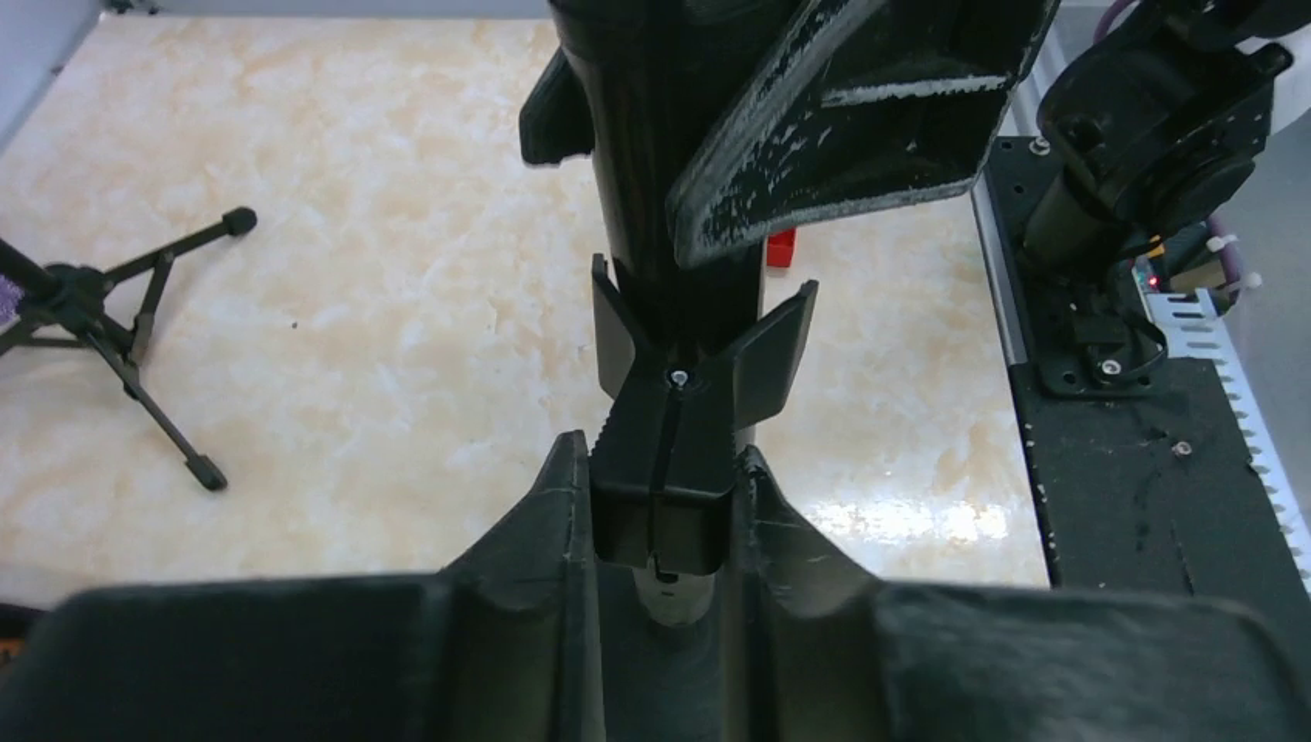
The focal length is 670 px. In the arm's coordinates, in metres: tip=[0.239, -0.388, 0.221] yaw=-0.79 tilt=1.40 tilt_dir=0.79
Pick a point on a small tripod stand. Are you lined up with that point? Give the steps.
Small tripod stand: pixel (65, 289)
Going straight down, the gripper lands at: (666, 457)
Error right in the picture ≈ -0.320 m
Error up in the picture ≈ 0.150 m
Picture right, in the arm's axes = (cos(yaw), sin(yaw)) = (cos(-0.79), sin(-0.79)) = (0.704, -0.710)
Picture up, in the arm's axes = (-sin(yaw), cos(yaw)) = (0.710, 0.704)
Move = error right * picture right + error up * picture up = -0.320 * (0.704, -0.710) + 0.150 * (0.710, 0.704) = (-0.119, 0.333) m
Target = tip + move = (0.239, -0.388) + (-0.119, 0.333) = (0.120, -0.055) m
Length of the move = sqrt((-0.119)^2 + 0.333^2) = 0.354 m
Lined up (within 0.02 m)? 0.354 >= 0.02, so no
